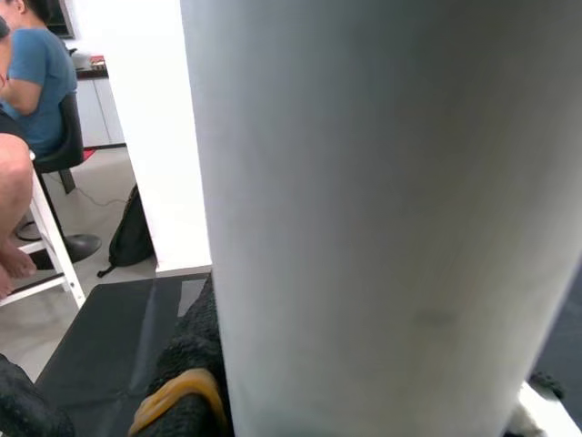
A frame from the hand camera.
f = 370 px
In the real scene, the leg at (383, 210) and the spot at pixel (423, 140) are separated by 1.0 centimeters, point to point.
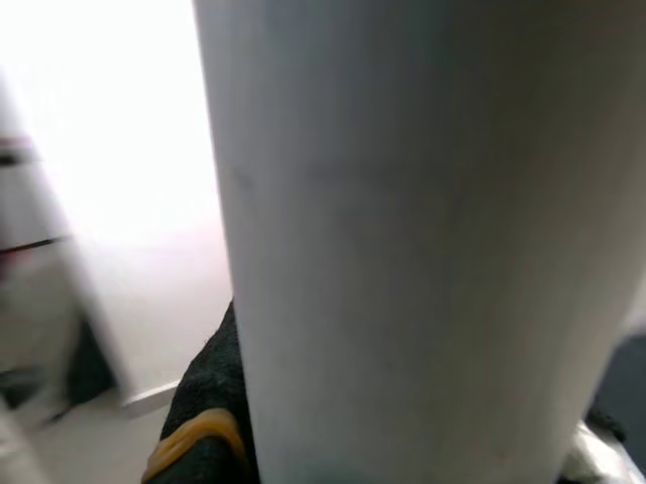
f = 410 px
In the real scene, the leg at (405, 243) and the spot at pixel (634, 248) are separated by 2.9 centimeters, point to point.
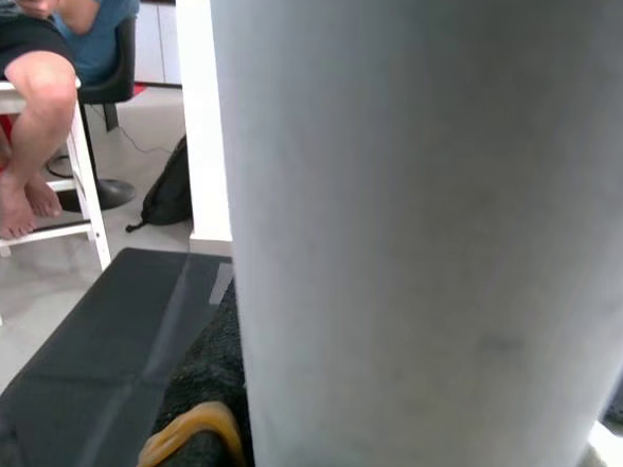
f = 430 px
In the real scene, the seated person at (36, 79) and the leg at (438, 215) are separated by 116.8 centimeters, point to point.
